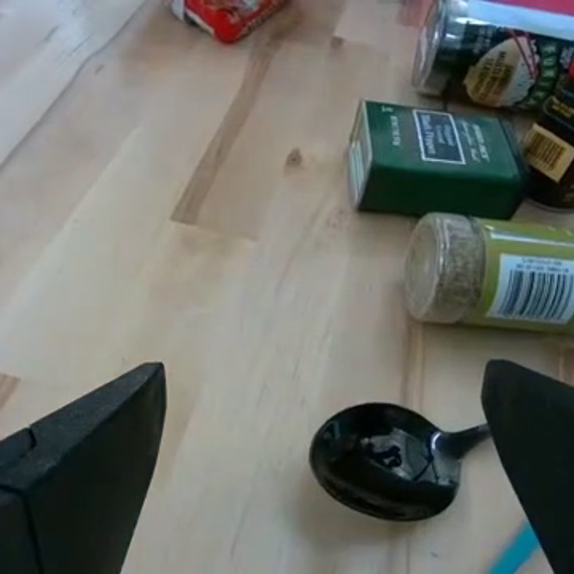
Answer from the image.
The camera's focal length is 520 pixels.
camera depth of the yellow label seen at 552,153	26 centimetres
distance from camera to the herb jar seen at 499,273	19 centimetres
